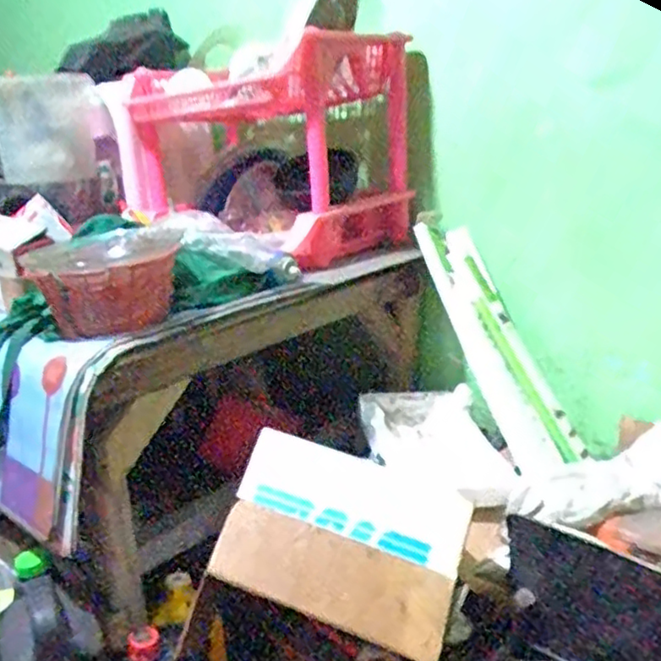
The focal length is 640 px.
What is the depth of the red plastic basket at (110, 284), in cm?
86.7
